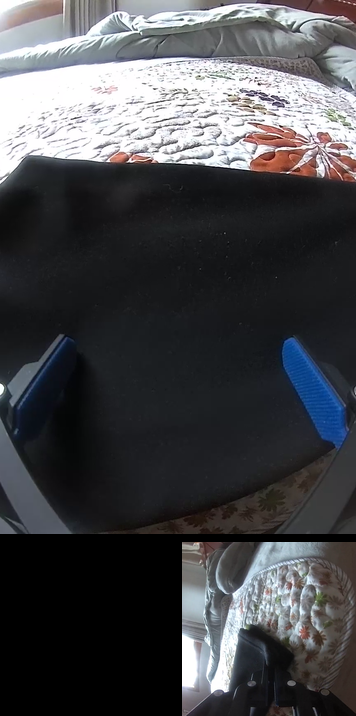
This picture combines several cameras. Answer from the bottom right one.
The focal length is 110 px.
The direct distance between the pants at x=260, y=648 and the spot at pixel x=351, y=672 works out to 11.3 cm.
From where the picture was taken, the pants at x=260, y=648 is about 14.4 cm away.
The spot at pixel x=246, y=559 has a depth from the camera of 52.4 cm.
